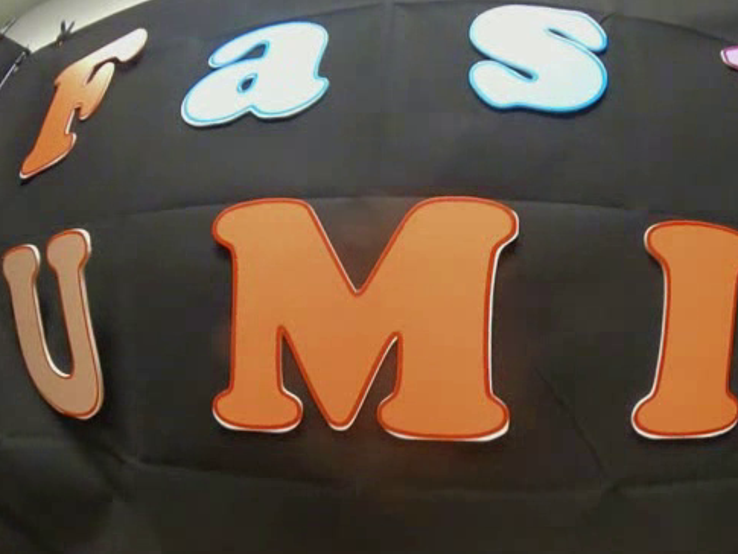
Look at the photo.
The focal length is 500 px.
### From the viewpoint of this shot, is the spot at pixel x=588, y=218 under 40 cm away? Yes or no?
no

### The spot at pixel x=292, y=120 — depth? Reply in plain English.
The camera sees the spot at pixel x=292, y=120 at a depth of 66.1 cm.

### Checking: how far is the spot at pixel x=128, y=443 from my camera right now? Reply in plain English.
The depth of the spot at pixel x=128, y=443 is 61.5 cm.

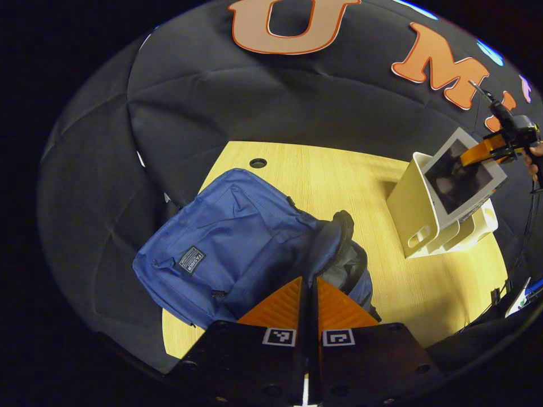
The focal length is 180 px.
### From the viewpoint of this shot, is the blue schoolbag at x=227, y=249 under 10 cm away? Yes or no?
no

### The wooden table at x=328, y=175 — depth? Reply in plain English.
The camera sees the wooden table at x=328, y=175 at a depth of 55.2 cm.

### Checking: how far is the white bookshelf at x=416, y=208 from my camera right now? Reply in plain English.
The depth of the white bookshelf at x=416, y=208 is 32.2 cm.

